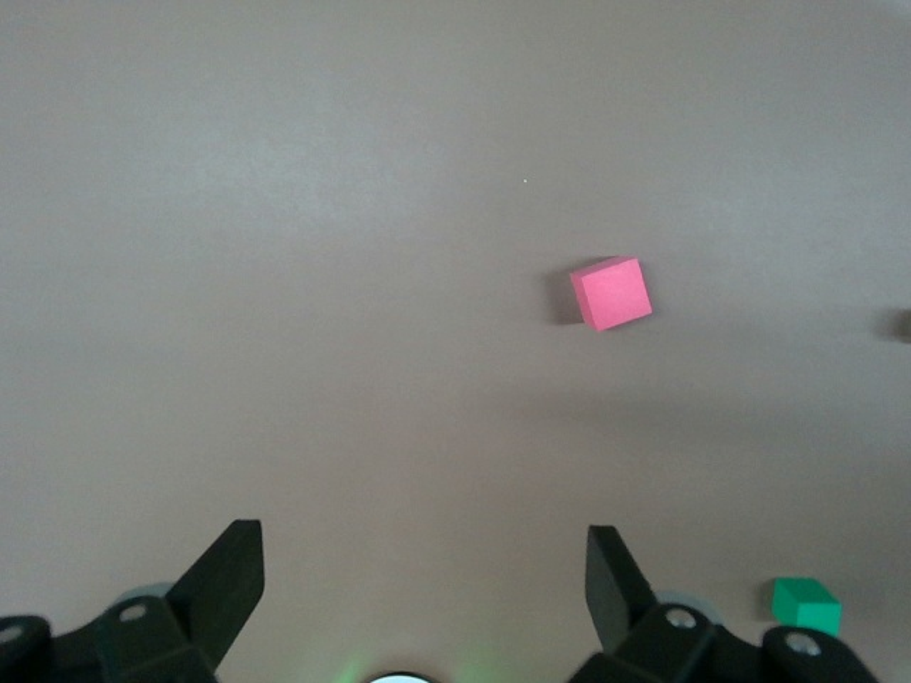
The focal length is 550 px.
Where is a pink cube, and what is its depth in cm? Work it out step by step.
Position in the image: (612, 292)
Edges: (602, 262), (621, 323)
Size in the image = sqrt((621 - 602)^2 + (323 - 262)^2) = 64 px
True size: about 6.6 cm
Depth = focal length * true size / size in the image = 550 * 6.6 / 64 = 56.7 cm
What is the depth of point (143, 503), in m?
0.68
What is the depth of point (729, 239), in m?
0.60
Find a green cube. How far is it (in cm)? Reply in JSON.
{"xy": [802, 601], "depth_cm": 64.0}
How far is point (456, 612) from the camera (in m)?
0.70
